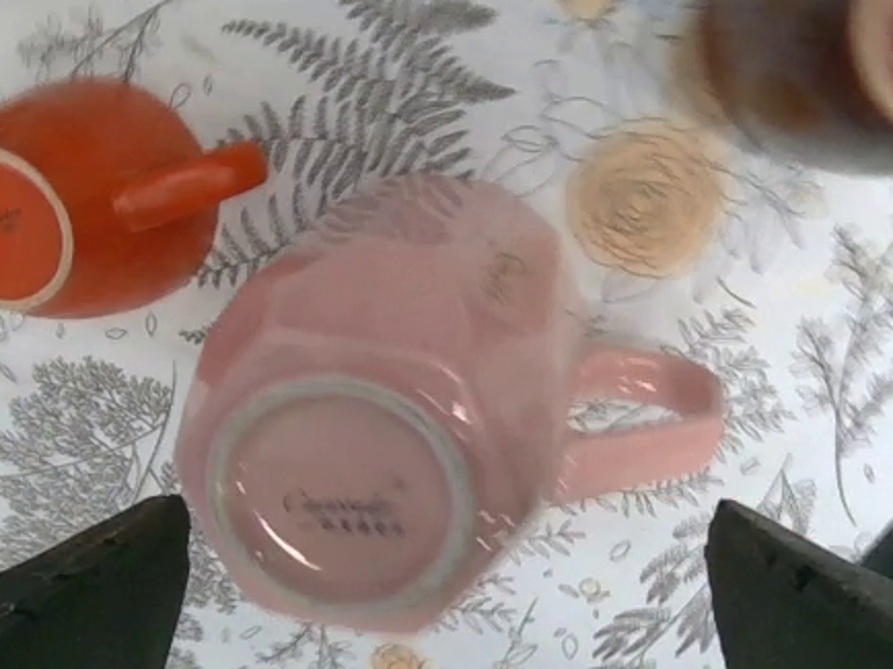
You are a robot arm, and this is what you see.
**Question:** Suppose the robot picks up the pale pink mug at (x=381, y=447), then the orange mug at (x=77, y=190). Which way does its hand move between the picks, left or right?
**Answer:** left

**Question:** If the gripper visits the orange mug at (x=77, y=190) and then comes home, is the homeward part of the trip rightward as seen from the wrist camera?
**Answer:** yes

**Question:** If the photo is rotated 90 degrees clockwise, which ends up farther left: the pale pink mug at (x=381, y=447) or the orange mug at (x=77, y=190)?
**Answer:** the pale pink mug

